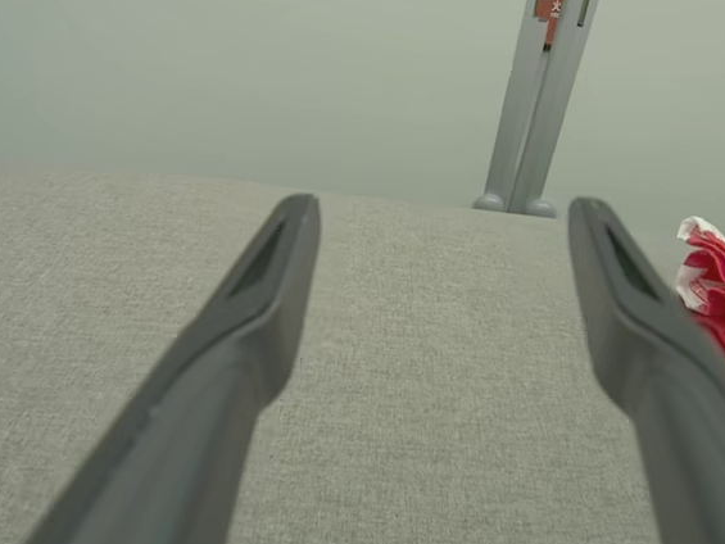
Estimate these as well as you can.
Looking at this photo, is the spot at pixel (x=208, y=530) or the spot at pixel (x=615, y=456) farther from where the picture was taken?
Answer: spot at pixel (x=615, y=456)
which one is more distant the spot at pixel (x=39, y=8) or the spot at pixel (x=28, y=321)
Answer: spot at pixel (x=39, y=8)
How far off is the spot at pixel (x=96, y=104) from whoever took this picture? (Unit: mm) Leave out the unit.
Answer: 748
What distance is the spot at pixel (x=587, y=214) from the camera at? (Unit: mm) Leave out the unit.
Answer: 96
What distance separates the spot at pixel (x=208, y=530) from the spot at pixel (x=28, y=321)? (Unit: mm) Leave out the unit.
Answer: 291
